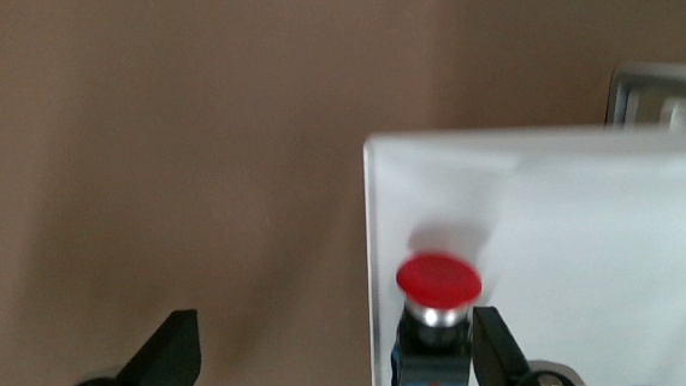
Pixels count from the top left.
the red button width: 0.040 m
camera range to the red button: 0.221 m
